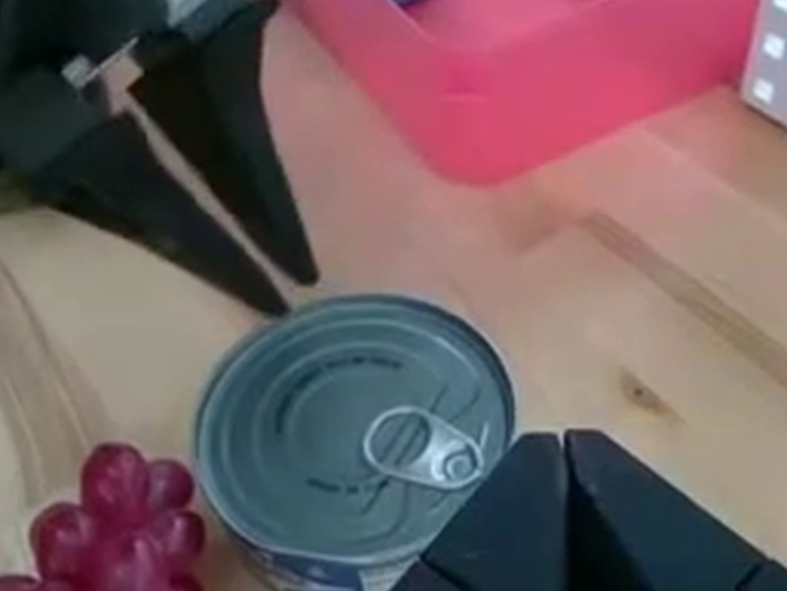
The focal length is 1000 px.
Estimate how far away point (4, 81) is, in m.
0.22
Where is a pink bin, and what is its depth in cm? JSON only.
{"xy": [589, 19], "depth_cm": 32.9}
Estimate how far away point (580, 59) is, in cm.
34.2
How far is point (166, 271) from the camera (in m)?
0.34
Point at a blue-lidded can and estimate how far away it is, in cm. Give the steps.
Pixel: (356, 411)
Edges: (243, 548), (448, 313)
Span in pixels = sqrt((448 - 243)**2 + (548 - 313)**2) = 312 px
Physical span ~ 8.4 cm
Distance = focal length * physical span / span in pixels = 1000 * 8.4 / 312 = 26.9 cm
